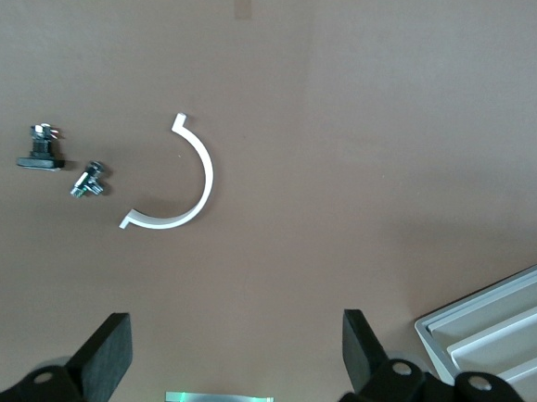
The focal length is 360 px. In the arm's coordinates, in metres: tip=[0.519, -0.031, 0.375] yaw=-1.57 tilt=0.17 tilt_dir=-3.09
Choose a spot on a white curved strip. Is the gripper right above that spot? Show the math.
White curved strip: at (134, 217)
Spot straight below the gripper: (252, 158)
Offset right in the image ≈ -0.181 m
Offset up in the image ≈ -0.084 m
Image right, in the arm's axes = (cos(yaw), sin(yaw)) = (cos(-1.57), sin(-1.57)) = (0.001, -1.000)
Image up, in the arm's axes = (-sin(yaw), cos(yaw)) = (1.000, 0.001)
Move = offset right × image right + offset up × image up = -0.181 × (0.001, -1.000) + (-0.084) × (1.000, 0.001) = (-0.084, 0.181) m
New position = tip + move = (0.519, -0.031) + (-0.084, 0.181) = (0.435, 0.150) m
Length of the move = √((-0.084)² + 0.181²) = 0.200 m
Lined up (within 0.02 m)? 0.200 ≥ 0.02, so no
